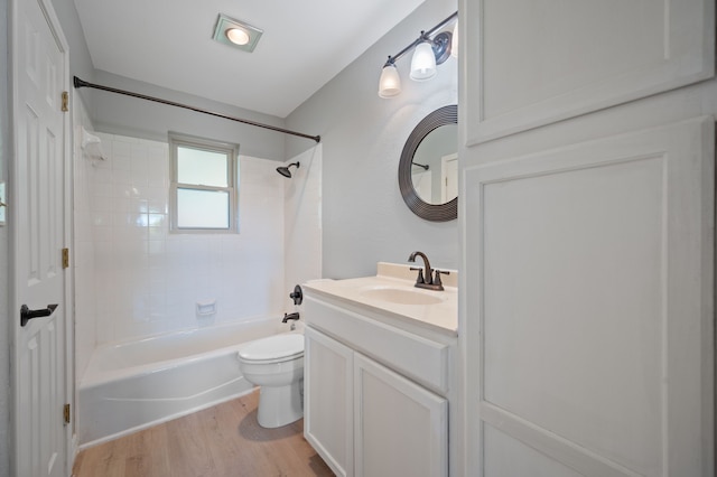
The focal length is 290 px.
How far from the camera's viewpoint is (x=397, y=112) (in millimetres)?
1776

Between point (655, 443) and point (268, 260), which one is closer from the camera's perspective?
point (655, 443)

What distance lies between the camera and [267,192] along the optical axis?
303 centimetres

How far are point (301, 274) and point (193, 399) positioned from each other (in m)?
1.25

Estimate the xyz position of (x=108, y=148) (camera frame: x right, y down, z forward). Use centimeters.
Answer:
(-197, -71, 226)

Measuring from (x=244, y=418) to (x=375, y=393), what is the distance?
51.2 inches

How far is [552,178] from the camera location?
24.0 inches

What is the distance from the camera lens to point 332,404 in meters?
1.33

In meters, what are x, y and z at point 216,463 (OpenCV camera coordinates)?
(-0.75, 1.19, 1.52)

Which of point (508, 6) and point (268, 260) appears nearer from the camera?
point (508, 6)

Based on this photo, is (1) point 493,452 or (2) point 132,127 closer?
(1) point 493,452

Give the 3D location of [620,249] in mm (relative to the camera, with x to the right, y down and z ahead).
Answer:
(477, 19, 525)

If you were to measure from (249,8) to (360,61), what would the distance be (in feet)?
2.51

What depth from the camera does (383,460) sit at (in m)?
1.07

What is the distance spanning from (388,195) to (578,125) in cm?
131

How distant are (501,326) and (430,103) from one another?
4.24 feet

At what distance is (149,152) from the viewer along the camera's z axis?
2438mm

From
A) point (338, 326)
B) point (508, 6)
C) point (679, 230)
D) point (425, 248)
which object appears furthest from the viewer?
point (425, 248)

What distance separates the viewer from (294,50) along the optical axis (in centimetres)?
200

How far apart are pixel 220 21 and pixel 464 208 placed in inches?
74.9

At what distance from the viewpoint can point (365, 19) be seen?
1727 mm

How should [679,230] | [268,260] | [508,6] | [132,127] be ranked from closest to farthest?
[679,230] < [508,6] < [132,127] < [268,260]

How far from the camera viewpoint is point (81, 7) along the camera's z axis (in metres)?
1.62
